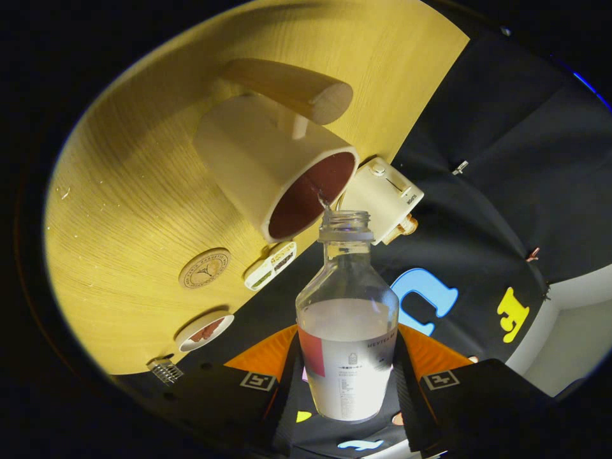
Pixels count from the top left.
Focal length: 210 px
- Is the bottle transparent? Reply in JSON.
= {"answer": "yes"}
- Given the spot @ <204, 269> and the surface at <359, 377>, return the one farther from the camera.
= spot @ <204, 269>
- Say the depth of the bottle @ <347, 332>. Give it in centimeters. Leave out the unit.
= 8.8
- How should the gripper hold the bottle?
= Grip it firmly around the body without squeezing too hard, and tilt it slowly so nothing spills.
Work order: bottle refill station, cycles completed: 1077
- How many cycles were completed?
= 1077 cycles
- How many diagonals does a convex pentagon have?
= A convex pentagon has five diagonals.
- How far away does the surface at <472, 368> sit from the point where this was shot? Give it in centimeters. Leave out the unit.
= 4.8
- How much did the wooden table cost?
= I can't tell the table's price from a photo.
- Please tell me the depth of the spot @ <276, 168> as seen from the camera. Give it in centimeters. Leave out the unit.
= 8.9
